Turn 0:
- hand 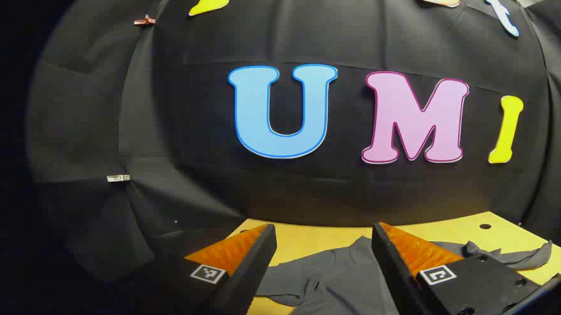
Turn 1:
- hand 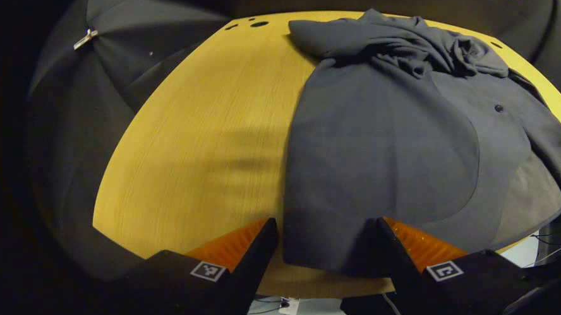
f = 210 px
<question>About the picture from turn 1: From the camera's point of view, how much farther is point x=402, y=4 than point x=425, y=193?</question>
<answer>0.240 m</answer>
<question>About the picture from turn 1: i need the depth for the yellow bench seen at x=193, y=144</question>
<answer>0.232 m</answer>
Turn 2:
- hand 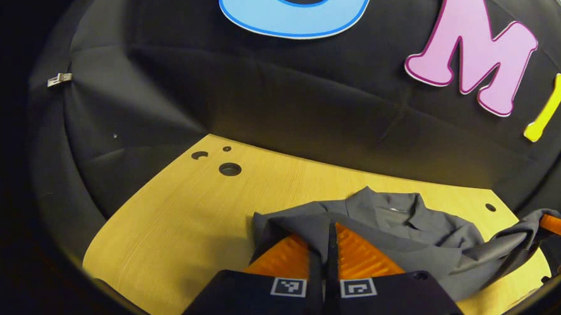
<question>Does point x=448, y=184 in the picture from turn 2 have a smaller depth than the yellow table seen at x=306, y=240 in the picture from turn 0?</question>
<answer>yes</answer>
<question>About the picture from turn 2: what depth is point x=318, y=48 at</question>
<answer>0.321 m</answer>
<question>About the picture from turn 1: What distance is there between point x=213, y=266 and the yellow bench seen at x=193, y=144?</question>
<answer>0.182 m</answer>
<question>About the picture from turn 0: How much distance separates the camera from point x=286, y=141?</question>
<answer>0.610 m</answer>
